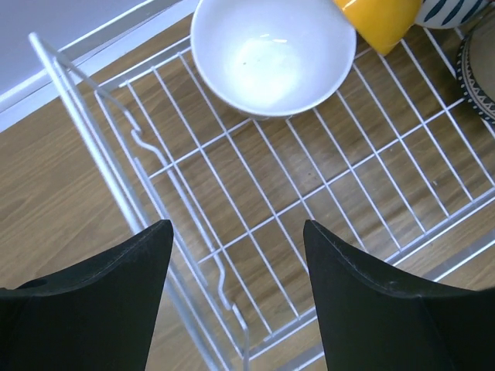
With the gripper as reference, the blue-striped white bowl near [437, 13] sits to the right.
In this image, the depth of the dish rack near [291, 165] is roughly 12.3 inches.
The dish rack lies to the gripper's right.
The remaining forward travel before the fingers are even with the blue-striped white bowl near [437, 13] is 8.0 inches.
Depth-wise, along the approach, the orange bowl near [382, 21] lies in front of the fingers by 5.8 inches.
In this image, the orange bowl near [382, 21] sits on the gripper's right.
